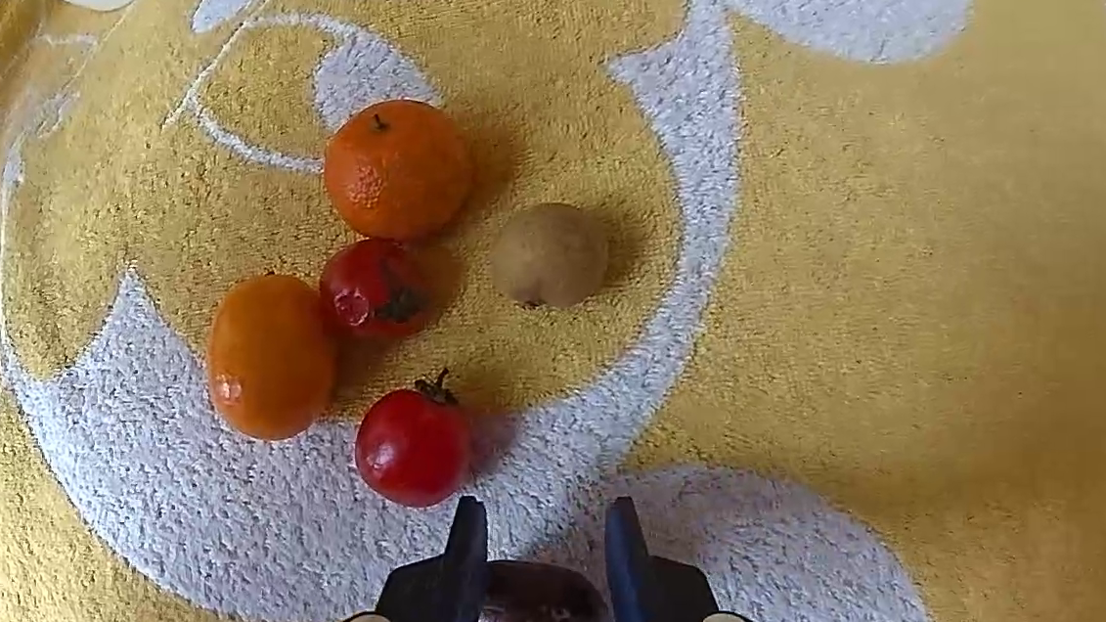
distance the round tangerine seen at (398, 169) and the yellow towel seen at (890, 216)
A: 0.135 m
B: 0.074 m

A

Judging by the image, how wide do you think the small tan fruit is?
A: 0.019 m
B: 0.029 m

B

How about the red tomato, does it exceed 0.018 m across?
A: No
B: Yes

B

